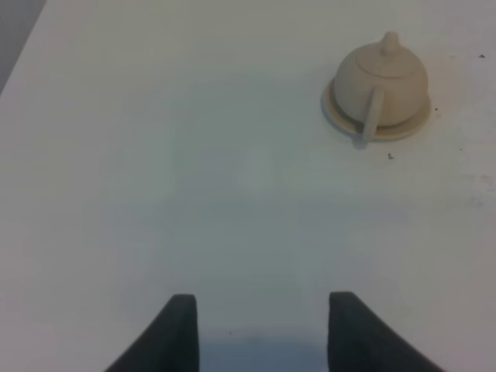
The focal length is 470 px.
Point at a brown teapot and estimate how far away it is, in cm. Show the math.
Position in the image: (381, 77)
Edge pixels: (345, 57), (414, 133)
Apparent size = √((414 - 345)² + (133 - 57)²) = 103 px
Real size ≈ 9.9 cm
Distance from the camera = focal length · real size / apparent size = 470 · 9.9 / 103 = 45.2 cm
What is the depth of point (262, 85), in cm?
51.6
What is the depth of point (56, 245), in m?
0.405
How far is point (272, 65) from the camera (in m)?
0.536
